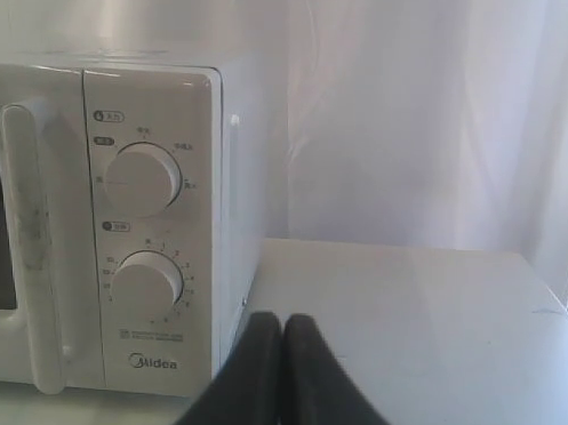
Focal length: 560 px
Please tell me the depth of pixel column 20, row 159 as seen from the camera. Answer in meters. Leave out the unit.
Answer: 0.325
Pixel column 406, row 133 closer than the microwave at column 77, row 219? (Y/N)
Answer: N
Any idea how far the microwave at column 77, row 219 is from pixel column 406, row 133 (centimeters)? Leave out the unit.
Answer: 43.2
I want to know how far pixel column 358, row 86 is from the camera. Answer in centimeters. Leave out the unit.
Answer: 65.5
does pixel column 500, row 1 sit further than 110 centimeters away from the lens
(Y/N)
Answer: N
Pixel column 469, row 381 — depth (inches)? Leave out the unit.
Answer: 17.2
